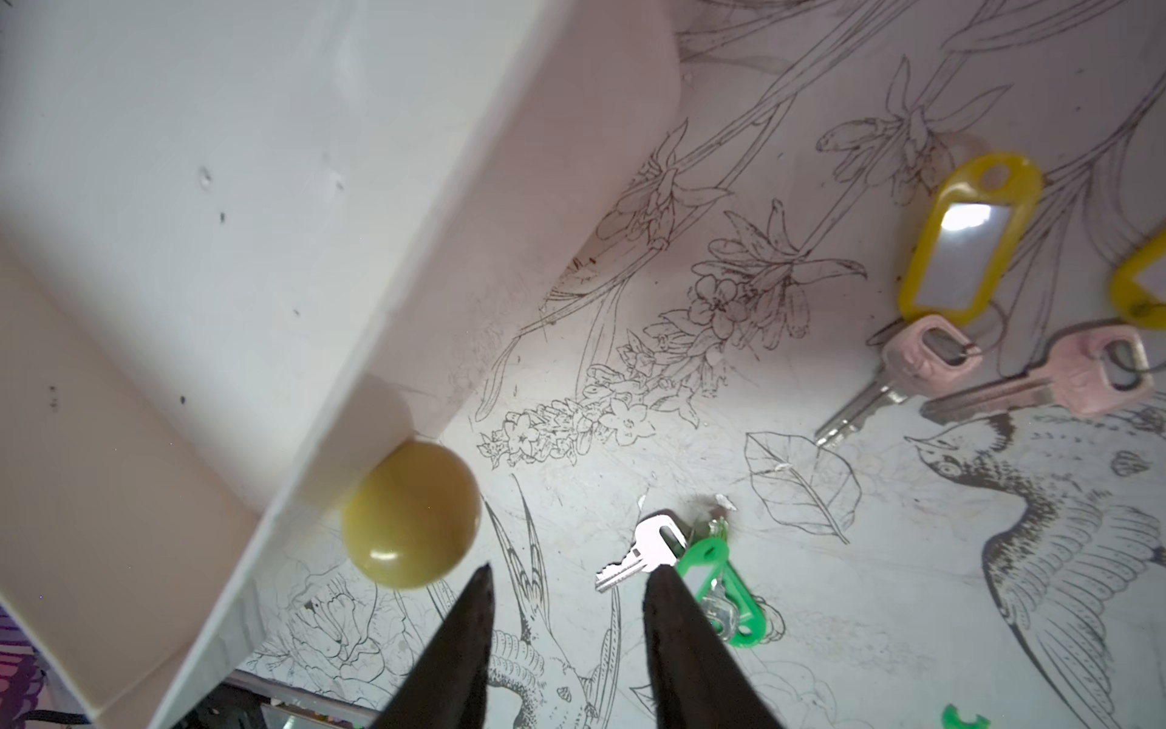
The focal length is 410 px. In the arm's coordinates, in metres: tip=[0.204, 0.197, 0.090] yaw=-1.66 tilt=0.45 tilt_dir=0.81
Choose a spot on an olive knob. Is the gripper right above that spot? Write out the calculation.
Olive knob: pixel (410, 515)
Where the gripper would land: (646, 451)
Gap right in the picture ≈ -0.028 m
Gap up in the picture ≈ 0.024 m (measured parallel to the ground, though from here the point appears below the landing spot)
Picture right, in the arm's axes = (cos(yaw), sin(yaw)) = (cos(-1.66), sin(-1.66)) = (-0.089, -0.996)
Picture up, in the arm's axes = (-sin(yaw), cos(yaw)) = (0.996, -0.089)
Move = gap right * picture right + gap up * picture up = -0.028 * (-0.089, -0.996) + 0.024 * (0.996, -0.089) = (0.026, 0.026) m
Target = tip + move = (0.204, 0.197) + (0.026, 0.026) = (0.230, 0.223) m
Length of the move = sqrt(0.026^2 + 0.026^2) = 0.037 m
Lined up (within 0.02 m)? 0.037 >= 0.02, so no
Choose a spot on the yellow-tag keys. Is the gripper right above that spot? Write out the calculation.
Yellow-tag keys: pixel (969, 240)
Where the gripper would land: (646, 451)
Gap right in the picture ≈ 0.091 m
Gap up in the picture ≈ 0.077 m
Picture right, in the arm's axes = (cos(yaw), sin(yaw)) = (cos(-1.66), sin(-1.66)) = (-0.089, -0.996)
Picture up, in the arm's axes = (-sin(yaw), cos(yaw)) = (0.996, -0.089)
Move = gap right * picture right + gap up * picture up = 0.091 * (-0.089, -0.996) + 0.077 * (0.996, -0.089) = (0.069, -0.097) m
Target = tip + move = (0.204, 0.197) + (0.069, -0.097) = (0.273, 0.100) m
Length of the move = sqrt(0.069^2 + (-0.097)^2) = 0.119 m
Lined up (within 0.02 m)? 0.119 >= 0.02, so no
